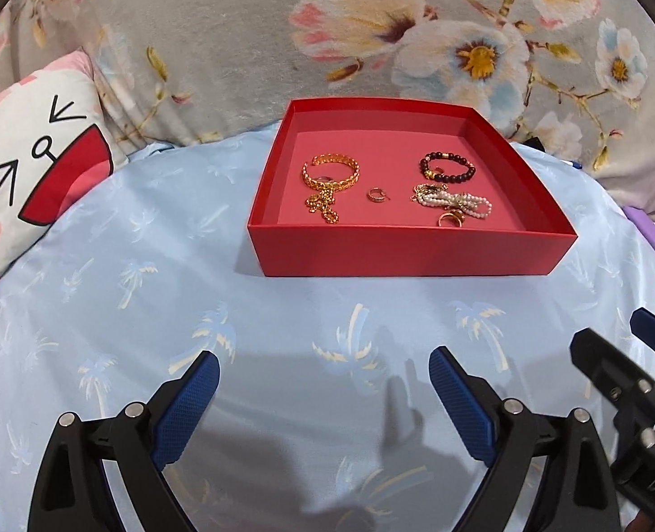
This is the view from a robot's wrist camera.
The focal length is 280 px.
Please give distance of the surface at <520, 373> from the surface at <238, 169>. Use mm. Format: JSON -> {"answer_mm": 329}
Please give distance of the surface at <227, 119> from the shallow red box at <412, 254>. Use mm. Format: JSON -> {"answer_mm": 378}
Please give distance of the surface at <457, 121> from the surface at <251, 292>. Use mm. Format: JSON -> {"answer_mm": 338}
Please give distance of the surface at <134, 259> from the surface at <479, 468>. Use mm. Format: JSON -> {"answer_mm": 291}
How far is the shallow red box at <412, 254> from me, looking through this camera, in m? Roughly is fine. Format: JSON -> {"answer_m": 0.17}
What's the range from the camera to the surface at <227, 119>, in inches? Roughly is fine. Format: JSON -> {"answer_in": 15}
